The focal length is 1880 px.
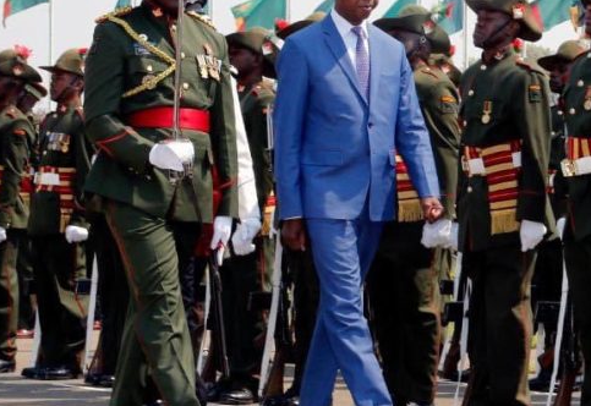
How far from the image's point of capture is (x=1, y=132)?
1418 cm

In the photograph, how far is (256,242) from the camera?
12.5 metres

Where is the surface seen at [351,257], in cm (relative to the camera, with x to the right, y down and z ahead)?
(27, 26, 900)

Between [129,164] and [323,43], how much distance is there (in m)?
1.28

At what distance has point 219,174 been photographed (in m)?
9.06

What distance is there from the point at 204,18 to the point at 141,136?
87 cm

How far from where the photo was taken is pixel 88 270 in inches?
613

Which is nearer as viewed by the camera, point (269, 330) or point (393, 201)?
point (393, 201)

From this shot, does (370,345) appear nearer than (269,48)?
Yes

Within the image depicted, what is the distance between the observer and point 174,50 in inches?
352

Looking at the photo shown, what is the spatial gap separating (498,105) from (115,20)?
7.22ft

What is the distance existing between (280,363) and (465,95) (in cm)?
240

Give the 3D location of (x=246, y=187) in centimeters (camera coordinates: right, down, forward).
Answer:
(-25, -8, 944)

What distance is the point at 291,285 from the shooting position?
13195 mm

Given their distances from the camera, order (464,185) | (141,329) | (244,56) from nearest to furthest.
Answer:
(141,329) → (464,185) → (244,56)

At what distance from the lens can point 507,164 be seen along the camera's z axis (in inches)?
393

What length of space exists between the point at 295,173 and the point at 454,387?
4537 mm

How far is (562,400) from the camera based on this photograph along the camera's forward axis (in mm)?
9677

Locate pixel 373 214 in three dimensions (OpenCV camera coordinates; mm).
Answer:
(379, 56, 9089)

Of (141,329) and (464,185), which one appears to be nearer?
(141,329)

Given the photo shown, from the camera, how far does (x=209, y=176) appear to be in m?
8.98

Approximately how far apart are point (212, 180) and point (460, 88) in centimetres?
197

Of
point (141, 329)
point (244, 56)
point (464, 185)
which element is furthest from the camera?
point (244, 56)
